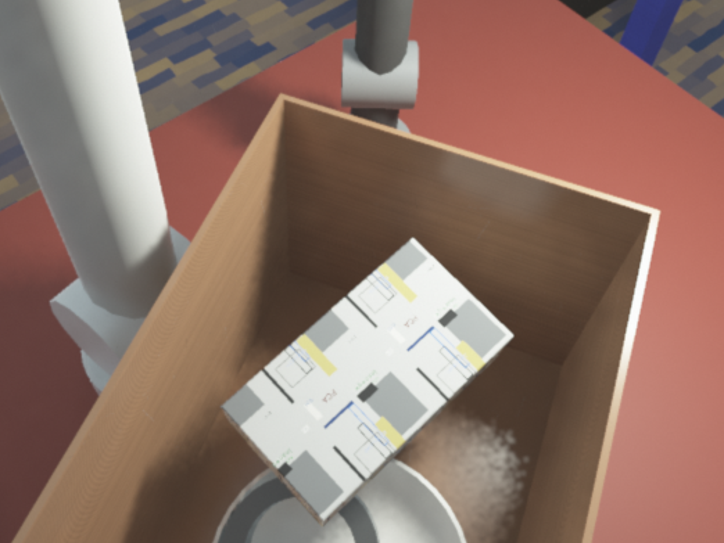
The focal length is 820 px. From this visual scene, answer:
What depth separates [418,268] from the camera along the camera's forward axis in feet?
1.778

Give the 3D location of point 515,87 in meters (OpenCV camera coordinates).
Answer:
(0.165, -0.198, 0.879)

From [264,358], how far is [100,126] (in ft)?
1.048

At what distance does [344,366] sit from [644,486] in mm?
290

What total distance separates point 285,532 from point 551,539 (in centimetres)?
20.9

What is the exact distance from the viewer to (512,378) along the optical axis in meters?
0.688

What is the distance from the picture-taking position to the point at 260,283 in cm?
64.7

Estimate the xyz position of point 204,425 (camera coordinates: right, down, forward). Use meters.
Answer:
(-0.121, 0.119, 0.628)

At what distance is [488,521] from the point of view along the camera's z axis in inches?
24.46

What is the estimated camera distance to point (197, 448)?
0.629 m

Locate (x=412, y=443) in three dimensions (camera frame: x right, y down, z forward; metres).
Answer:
(0.040, 0.138, 0.651)

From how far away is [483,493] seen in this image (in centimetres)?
63.3

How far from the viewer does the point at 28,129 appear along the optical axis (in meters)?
0.403

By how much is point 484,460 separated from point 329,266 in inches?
8.11

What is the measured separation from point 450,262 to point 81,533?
0.326 meters

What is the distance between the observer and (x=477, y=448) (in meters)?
0.653

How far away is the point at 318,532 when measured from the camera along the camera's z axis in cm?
60.6
